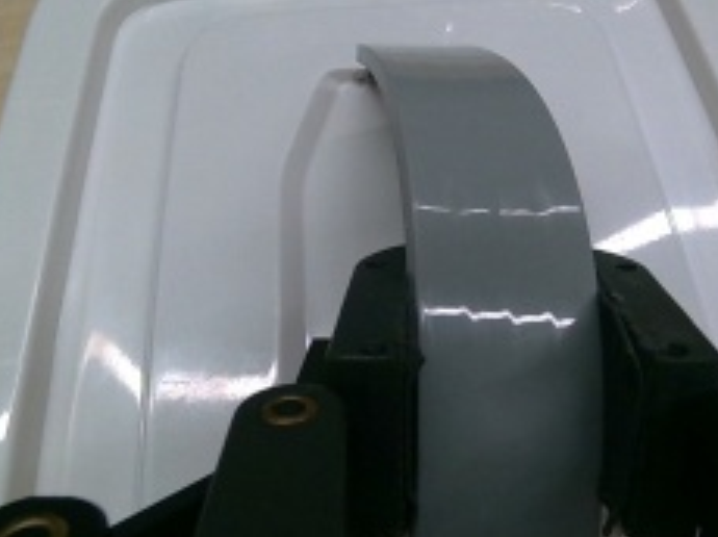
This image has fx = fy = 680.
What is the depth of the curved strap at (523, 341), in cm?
8.0
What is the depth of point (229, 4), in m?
0.18
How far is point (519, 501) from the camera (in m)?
0.07
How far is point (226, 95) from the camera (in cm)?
16.6
